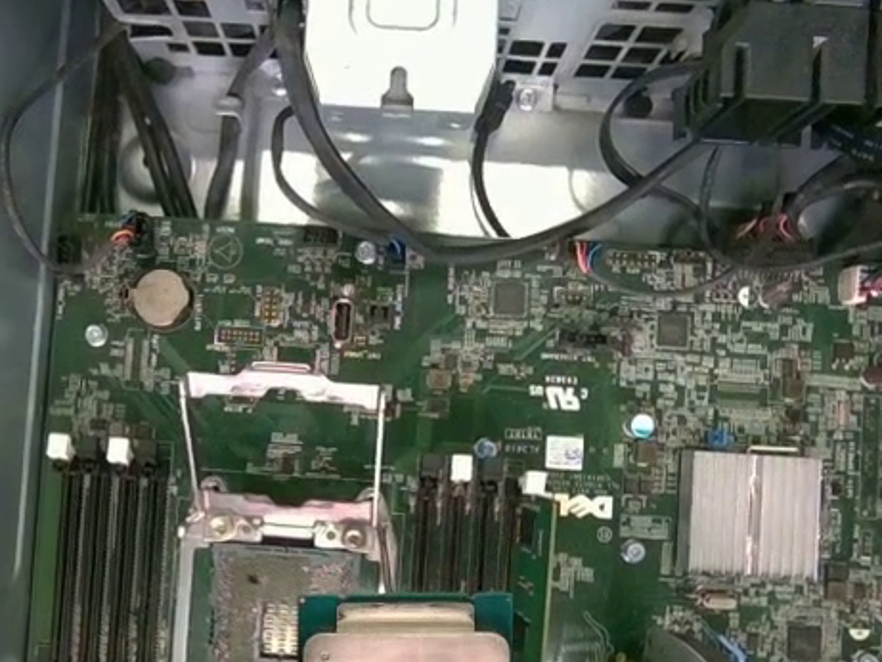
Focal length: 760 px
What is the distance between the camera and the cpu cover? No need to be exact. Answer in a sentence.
The depth is 0.26 metres.
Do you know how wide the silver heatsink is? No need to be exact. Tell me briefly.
Around 0.05 metres across.
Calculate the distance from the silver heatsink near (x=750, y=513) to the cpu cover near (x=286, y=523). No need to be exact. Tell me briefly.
About 0.16 metres apart.
